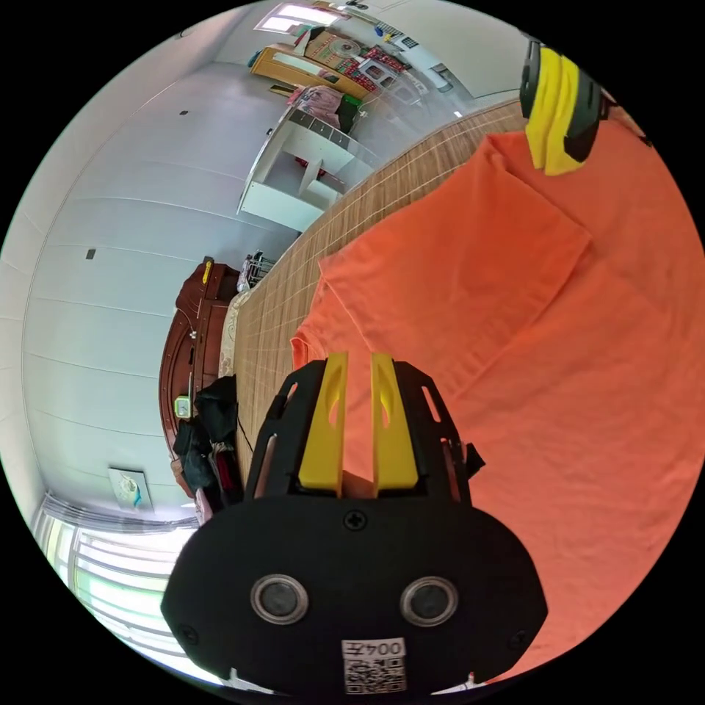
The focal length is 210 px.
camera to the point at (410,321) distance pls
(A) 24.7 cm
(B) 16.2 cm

(A) 24.7 cm

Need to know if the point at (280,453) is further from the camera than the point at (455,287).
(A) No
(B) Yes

(A) No

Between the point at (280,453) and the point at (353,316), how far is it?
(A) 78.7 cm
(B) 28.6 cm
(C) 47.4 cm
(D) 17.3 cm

(B) 28.6 cm

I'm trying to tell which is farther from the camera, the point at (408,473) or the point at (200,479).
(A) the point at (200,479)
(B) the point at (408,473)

(A) the point at (200,479)

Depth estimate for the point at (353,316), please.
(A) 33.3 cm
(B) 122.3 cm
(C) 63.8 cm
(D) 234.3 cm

(A) 33.3 cm

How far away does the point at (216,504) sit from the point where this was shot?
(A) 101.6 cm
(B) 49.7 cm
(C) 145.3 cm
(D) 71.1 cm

(A) 101.6 cm

